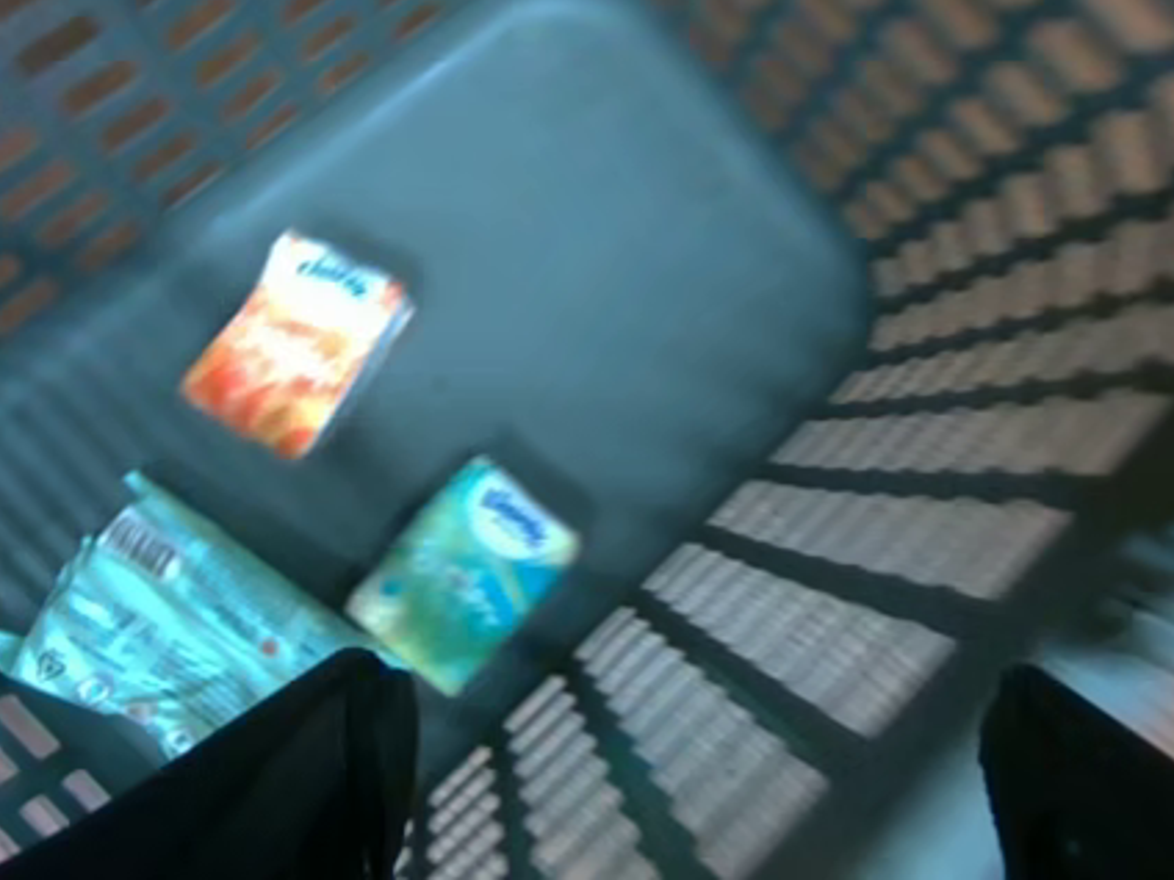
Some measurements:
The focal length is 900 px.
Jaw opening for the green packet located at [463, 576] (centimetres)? Roughly 7 centimetres
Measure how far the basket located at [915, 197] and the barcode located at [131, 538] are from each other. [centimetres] Roughly 32 centimetres
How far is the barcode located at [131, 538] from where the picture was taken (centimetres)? Roughly 32 centimetres
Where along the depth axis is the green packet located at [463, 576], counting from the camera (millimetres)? Roughly 334 millimetres
